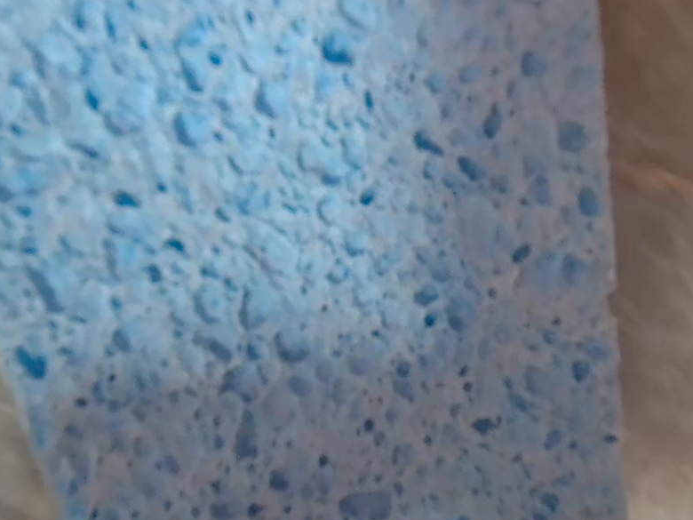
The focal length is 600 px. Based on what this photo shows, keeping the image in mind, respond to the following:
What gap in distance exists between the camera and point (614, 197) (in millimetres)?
88

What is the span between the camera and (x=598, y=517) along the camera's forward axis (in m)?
0.083

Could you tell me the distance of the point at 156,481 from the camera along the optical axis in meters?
0.076

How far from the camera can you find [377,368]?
7.4cm

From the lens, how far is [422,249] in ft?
0.234

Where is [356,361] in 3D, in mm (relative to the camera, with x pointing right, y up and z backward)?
(1, -11, -74)

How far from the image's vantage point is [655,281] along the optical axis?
0.093m

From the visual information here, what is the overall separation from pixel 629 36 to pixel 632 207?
0.023 m

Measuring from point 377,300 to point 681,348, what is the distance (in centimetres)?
5.8

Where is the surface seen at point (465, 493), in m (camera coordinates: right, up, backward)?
(0.016, -0.029, -0.079)

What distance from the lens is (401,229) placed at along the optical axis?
0.071 meters

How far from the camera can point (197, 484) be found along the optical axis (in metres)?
0.077

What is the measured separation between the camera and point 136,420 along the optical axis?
74 millimetres

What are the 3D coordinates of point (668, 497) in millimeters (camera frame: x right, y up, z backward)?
(58, -40, -106)
